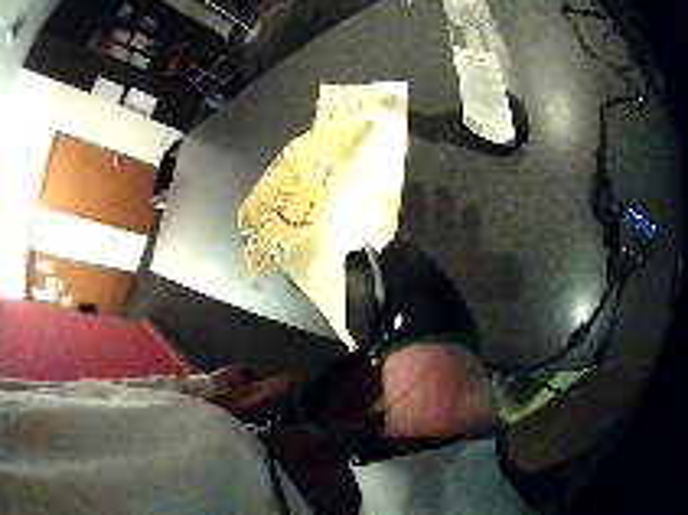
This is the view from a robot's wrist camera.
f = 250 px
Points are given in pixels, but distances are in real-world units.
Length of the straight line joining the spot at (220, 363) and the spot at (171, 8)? 5097 mm
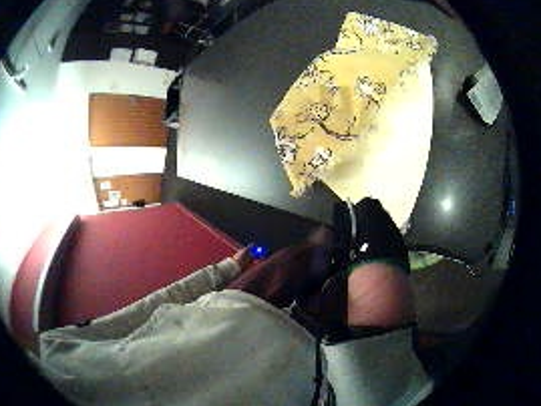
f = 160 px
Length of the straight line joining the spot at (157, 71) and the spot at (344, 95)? 3811 mm
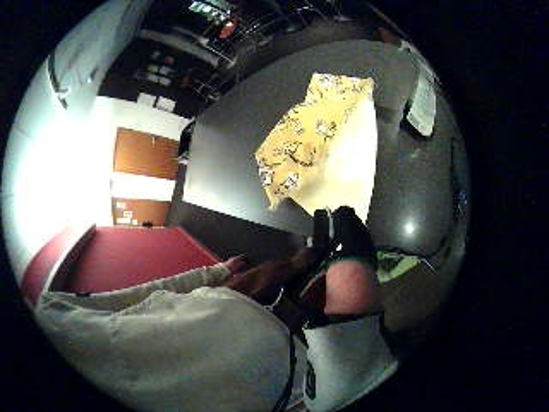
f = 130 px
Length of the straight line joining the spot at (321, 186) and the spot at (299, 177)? 53 mm
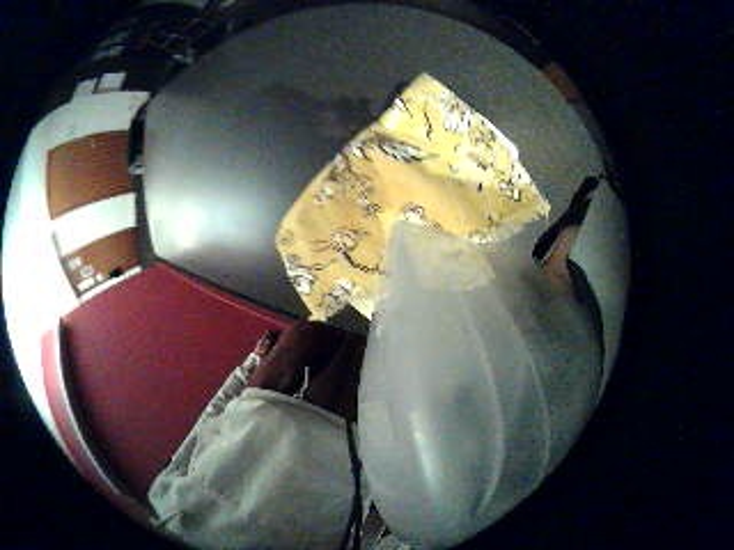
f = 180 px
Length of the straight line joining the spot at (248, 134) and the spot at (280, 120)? 65 mm
